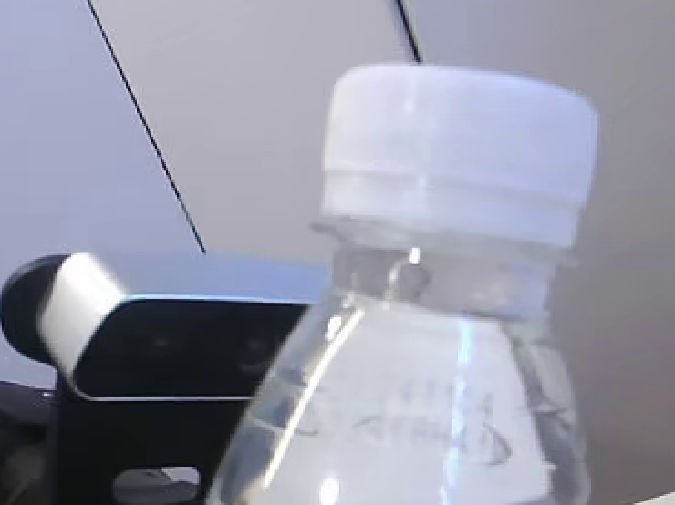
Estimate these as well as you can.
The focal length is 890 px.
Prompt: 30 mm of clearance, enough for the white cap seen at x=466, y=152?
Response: yep

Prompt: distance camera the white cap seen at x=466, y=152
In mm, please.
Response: The white cap seen at x=466, y=152 sits about 93 mm away.

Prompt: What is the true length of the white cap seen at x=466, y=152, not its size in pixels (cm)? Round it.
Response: Best guess, 3 cm.

